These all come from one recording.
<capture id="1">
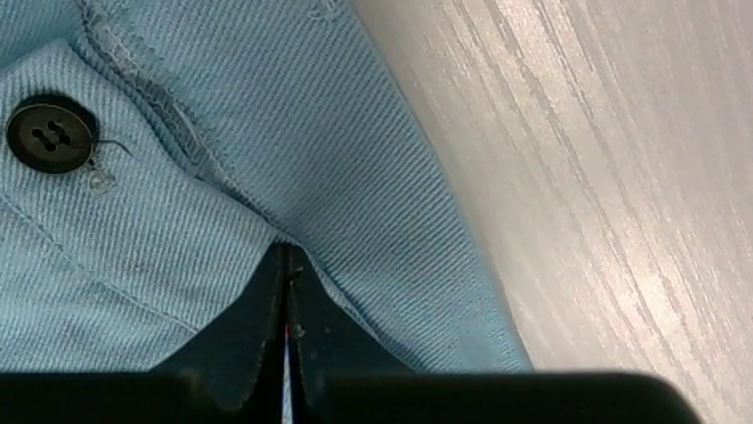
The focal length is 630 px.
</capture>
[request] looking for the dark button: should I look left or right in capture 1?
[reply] Left
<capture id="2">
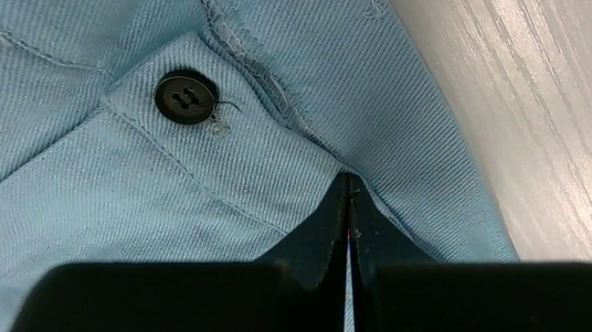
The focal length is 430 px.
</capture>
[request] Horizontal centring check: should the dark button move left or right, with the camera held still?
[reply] Right
